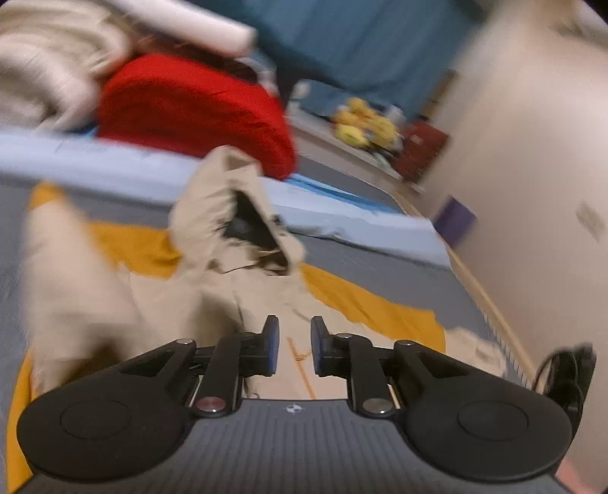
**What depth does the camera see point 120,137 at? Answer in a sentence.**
The depth is 56.4 cm.

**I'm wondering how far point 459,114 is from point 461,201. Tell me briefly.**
About 53.1 cm, straight-line.

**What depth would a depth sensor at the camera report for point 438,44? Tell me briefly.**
Maybe 151.1 cm.

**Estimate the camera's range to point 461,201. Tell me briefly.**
Approximately 145.9 cm.

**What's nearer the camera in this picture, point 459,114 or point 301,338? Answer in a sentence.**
Point 301,338 is closest.

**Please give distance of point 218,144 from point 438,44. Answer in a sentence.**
It comes to 203.5 cm.

